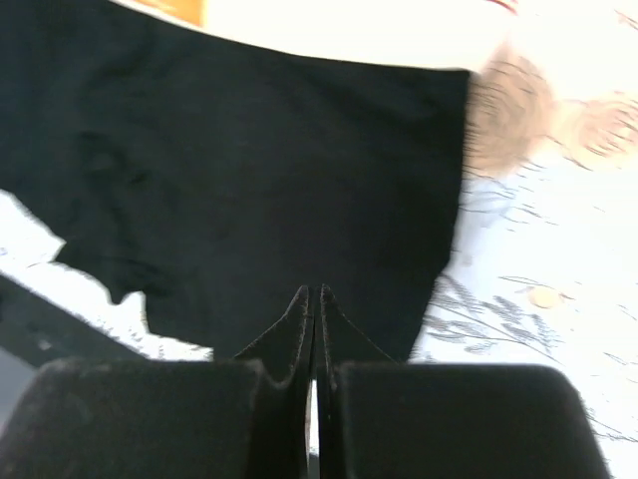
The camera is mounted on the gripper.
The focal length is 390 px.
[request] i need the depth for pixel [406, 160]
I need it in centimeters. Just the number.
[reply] 16.0
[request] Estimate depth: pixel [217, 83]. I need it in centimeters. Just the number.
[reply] 18.2
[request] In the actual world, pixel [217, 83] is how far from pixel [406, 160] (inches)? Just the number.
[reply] 3.7
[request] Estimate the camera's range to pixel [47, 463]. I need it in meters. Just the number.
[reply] 0.029
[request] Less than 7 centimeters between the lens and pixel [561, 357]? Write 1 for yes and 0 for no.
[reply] 0
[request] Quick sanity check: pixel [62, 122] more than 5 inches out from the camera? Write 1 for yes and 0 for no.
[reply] 1
